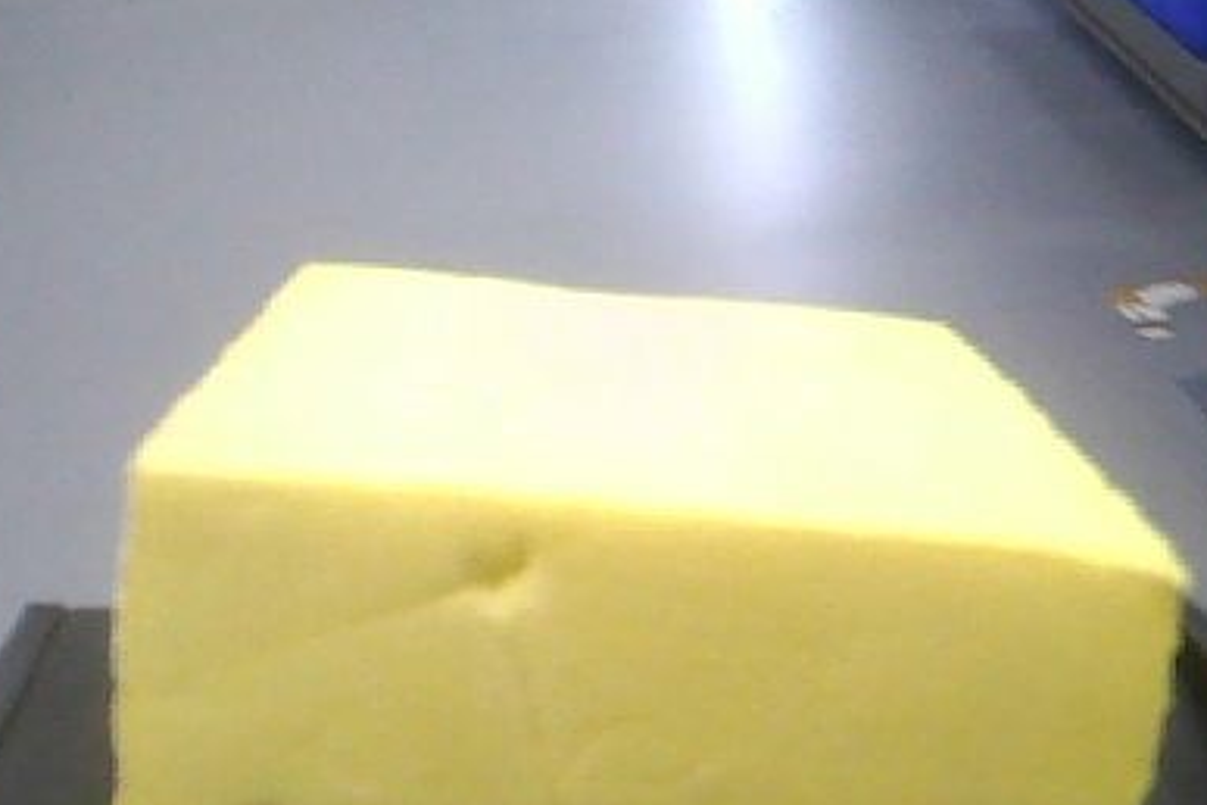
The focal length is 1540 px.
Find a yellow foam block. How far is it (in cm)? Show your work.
Position in the image: (647, 691)
Edges: (120, 671), (1165, 688)
Size in pixels = √((1165 − 120)² + (688 − 671)²) = 1045 px
Physical size ≈ 5.3 cm
Distance = focal length × physical size / size in pixels = 1540 × 5.3 / 1045 = 7.8 cm
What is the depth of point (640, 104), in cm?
245.1
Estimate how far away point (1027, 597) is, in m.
0.076
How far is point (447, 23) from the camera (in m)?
2.766
